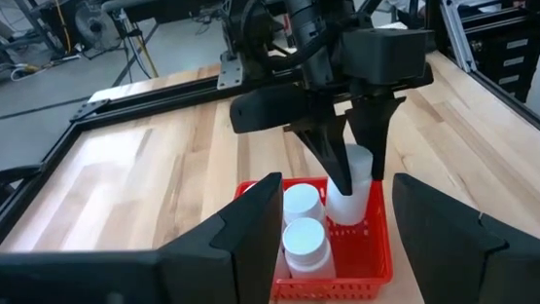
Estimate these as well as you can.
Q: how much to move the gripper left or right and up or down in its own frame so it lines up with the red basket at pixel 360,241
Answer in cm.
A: Move 4.6 centimeters right and 18.1 centimeters down.
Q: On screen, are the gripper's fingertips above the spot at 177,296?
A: Yes.
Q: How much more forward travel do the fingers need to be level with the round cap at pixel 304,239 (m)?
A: 0.131 meters ahead.
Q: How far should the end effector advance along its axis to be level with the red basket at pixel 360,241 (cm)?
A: Roughly 19.6 centimeters ahead of the tips.
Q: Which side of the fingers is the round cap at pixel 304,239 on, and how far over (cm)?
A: Around 1.6 centimeters left.
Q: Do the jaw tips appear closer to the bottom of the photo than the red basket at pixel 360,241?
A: No.
